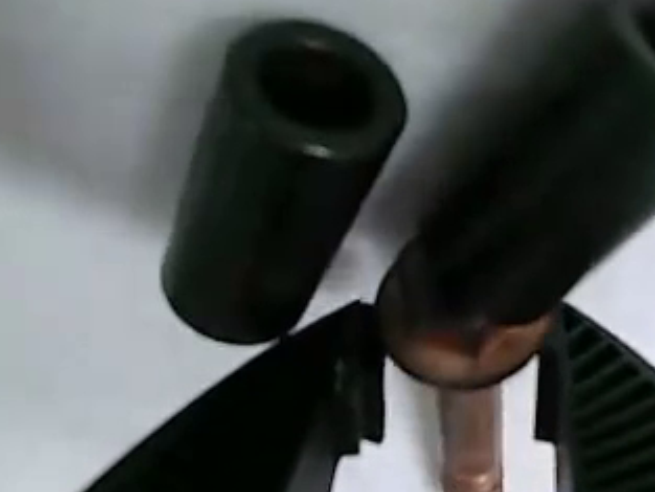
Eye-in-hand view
How far does the spot at (388, 19) lie from the point of view of this shot?
(A) 19.2 cm
(B) 9.0 cm
(C) 41.0 cm
(D) 4.2 cm
(B) 9.0 cm
Is the spot at (7, 158) out past 7 cm from the camera?
(A) No
(B) Yes
(B) Yes
Camera-to-spot at (628, 478) range?
(A) 3.4 cm
(B) 15.5 cm
(C) 5.6 cm
(D) 9.3 cm
(D) 9.3 cm
Distance of the spot at (302, 199) from the lens?
(A) 9.1 cm
(B) 18.5 cm
(C) 4.5 cm
(D) 37.4 cm
(A) 9.1 cm
So how far is the spot at (153, 99) from the spot at (628, 478)?
(A) 6.2 cm
(B) 2.5 cm
(C) 4.0 cm
(D) 9.8 cm
(A) 6.2 cm
Please determine how far apart the spot at (302, 199) and the spot at (15, 112) are.
(A) 3.6 cm
(B) 2.1 cm
(C) 1.2 cm
(A) 3.6 cm
Give me the range from the camera to the spot at (538, 289).
(A) 3.2 cm
(B) 9.5 cm
(C) 5.5 cm
(B) 9.5 cm
Can you tell how far the spot at (153, 99) is from the camera?
(A) 10.2 cm
(B) 7.2 cm
(A) 10.2 cm
